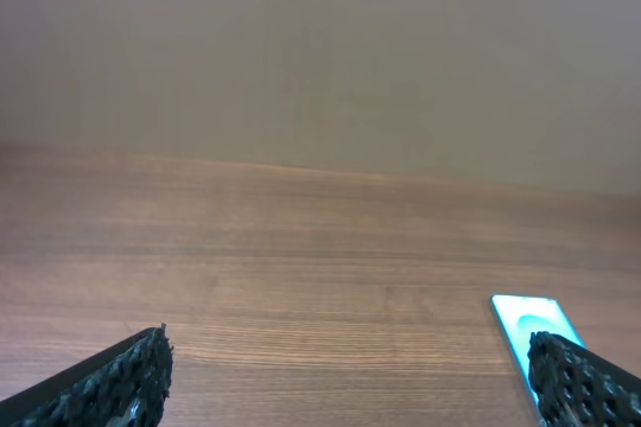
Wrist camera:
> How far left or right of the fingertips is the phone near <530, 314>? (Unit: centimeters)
16.6 cm to the right.
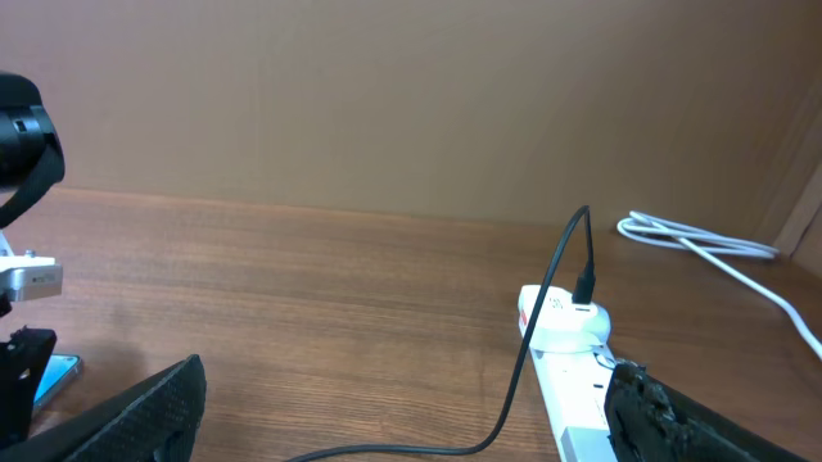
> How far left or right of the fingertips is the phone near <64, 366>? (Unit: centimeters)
26.3 cm to the left.
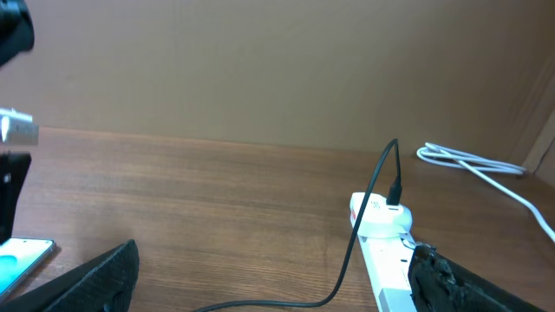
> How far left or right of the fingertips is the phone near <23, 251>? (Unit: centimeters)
27.9 cm to the left.
